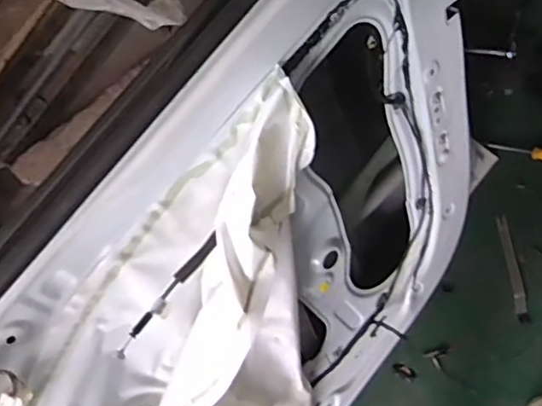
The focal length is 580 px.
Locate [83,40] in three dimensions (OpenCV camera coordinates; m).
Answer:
(-0.332, -0.294, 1.136)

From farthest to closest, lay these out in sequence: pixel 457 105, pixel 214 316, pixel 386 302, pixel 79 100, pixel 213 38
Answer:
pixel 79 100, pixel 386 302, pixel 457 105, pixel 214 316, pixel 213 38

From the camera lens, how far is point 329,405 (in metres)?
0.948

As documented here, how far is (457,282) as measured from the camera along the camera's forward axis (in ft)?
3.653

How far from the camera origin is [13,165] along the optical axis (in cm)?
106.9

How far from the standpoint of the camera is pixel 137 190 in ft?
1.889

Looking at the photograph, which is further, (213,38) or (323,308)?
(323,308)

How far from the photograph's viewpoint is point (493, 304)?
3.607 ft

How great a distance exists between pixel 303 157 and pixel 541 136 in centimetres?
80.2

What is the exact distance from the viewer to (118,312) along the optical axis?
0.621m

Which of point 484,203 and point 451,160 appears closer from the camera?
point 451,160

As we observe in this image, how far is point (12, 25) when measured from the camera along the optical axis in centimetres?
49.0

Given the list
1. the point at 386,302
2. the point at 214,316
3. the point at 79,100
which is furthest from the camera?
the point at 79,100

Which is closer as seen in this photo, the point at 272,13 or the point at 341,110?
the point at 272,13

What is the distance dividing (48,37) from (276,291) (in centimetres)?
69.2

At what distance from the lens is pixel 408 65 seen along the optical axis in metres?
0.722

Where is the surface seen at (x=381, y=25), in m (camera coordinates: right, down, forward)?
(0.129, -0.207, 0.669)

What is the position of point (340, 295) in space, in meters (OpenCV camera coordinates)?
(0.105, 0.138, 0.856)

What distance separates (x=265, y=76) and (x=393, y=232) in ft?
1.608

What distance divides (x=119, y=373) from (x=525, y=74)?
982 mm

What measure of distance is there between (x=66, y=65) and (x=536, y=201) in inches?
37.03

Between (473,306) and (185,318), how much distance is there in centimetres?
65.7

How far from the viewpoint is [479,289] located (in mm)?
1106
